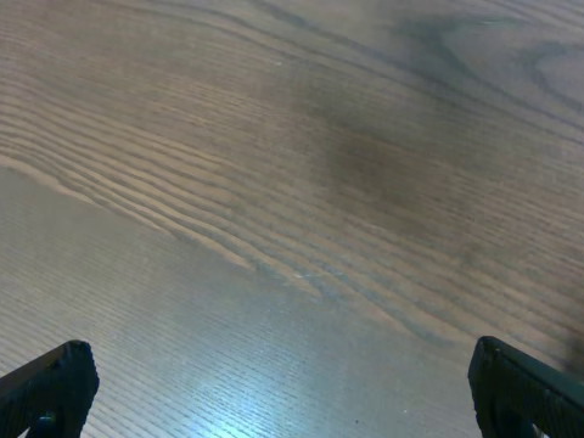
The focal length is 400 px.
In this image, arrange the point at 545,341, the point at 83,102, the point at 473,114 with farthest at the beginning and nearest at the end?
1. the point at 83,102
2. the point at 473,114
3. the point at 545,341

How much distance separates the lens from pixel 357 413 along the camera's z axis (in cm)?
30.4

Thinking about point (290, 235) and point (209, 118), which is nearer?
point (290, 235)

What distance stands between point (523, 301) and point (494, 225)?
6.1cm

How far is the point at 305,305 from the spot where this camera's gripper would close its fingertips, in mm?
230

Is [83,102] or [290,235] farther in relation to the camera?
[83,102]

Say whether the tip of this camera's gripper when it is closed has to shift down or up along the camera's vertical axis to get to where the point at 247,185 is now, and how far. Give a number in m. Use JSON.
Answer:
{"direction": "up", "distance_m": 0.063}

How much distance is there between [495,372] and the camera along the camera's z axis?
80 mm

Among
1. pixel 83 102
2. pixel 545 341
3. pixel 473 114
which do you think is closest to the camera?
pixel 545 341

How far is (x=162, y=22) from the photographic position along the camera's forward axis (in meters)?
0.382

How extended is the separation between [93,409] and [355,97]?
347 mm

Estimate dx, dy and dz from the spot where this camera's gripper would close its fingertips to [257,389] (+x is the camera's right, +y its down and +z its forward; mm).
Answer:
(-22, 102, 217)

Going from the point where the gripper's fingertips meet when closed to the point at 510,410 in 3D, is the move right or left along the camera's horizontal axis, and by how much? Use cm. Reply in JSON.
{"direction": "right", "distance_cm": 4.8}

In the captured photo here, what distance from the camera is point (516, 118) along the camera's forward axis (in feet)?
1.105

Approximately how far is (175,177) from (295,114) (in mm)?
120

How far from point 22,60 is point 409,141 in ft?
1.279

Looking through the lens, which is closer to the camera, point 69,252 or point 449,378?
point 449,378

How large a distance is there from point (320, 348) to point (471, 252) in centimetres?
14.2

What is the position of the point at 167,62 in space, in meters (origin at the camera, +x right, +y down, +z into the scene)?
(-0.120, -0.150, 0.373)

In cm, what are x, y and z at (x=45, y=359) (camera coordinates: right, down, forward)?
(-5.2, 3.0, 8.1)

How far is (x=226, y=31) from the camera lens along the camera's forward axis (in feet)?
1.227

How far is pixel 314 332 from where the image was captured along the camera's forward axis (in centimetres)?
31.7

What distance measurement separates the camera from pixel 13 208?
1.172 feet

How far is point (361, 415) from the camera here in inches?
11.92

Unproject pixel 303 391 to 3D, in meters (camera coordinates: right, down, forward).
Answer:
(0.009, 0.135, 0.309)

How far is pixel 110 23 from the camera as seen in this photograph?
38.7 centimetres
